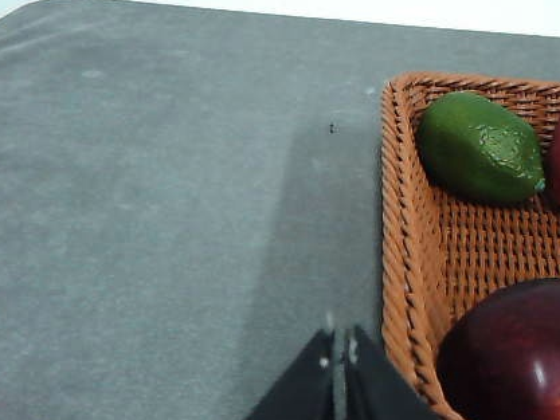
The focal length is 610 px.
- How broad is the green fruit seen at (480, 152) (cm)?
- Roughly 5.7 cm
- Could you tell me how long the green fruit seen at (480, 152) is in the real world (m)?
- Roughly 0.081 m
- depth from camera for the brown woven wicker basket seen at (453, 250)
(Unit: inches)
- Roughly 13.1 in
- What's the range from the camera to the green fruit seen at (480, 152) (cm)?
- Roughly 34.6 cm
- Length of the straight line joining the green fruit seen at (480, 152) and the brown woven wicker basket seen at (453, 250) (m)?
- Roughly 0.059 m
